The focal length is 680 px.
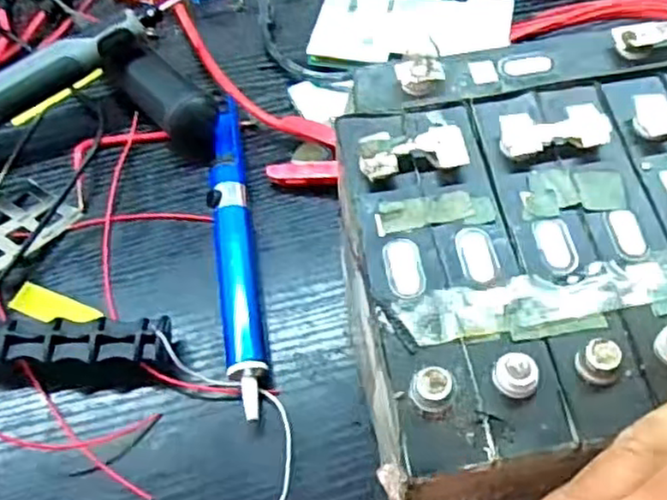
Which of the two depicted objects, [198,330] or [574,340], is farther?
[198,330]

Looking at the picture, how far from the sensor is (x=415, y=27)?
0.43 metres

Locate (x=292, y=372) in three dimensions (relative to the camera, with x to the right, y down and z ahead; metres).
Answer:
(-0.019, 0.060, 0.331)

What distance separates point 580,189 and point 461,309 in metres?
0.07

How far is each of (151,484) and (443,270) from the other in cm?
17.0

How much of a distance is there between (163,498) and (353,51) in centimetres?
27.7

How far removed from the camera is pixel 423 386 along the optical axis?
0.692ft

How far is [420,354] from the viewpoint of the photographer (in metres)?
0.22

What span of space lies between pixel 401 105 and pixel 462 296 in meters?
0.09

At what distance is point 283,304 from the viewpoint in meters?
0.35

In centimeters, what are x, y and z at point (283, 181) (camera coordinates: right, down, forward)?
(-2.6, -3.8, 38.7)

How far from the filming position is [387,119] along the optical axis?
27.9cm

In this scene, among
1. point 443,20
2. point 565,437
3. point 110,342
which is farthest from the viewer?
point 443,20

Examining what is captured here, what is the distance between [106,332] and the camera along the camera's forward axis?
1.065ft

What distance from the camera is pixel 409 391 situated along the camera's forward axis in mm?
216

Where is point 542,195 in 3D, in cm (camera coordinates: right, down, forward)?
(8.1, -2.0, 25.6)

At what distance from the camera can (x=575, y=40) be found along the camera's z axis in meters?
0.30

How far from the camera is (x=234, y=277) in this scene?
1.129ft

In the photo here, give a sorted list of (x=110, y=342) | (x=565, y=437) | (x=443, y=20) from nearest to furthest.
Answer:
(x=565, y=437) < (x=110, y=342) < (x=443, y=20)

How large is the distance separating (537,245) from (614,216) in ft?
0.11

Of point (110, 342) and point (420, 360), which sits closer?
point (420, 360)

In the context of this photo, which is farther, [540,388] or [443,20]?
[443,20]

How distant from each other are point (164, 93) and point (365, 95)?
0.15 metres
